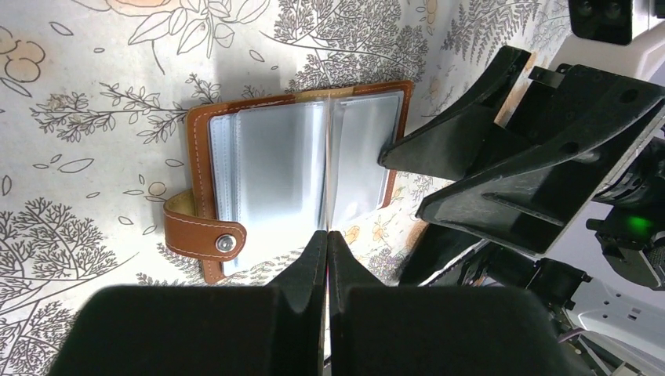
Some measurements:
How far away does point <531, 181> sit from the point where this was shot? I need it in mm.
181

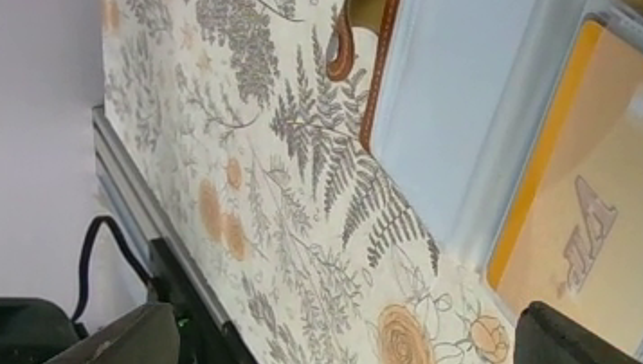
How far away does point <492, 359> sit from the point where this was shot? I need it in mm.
255

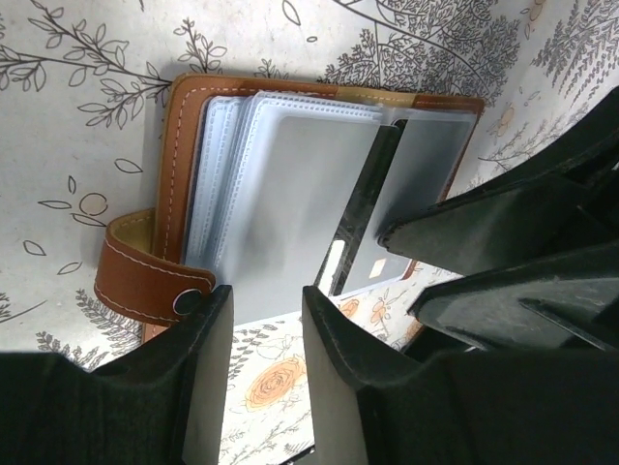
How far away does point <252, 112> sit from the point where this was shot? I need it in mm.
114

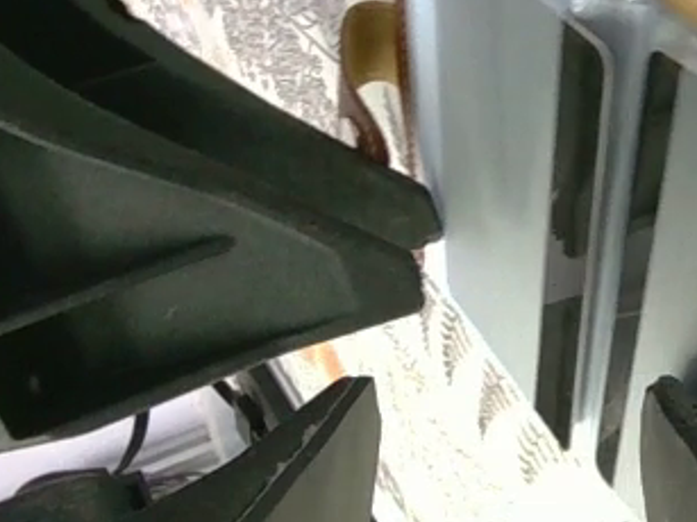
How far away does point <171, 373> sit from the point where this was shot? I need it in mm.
190

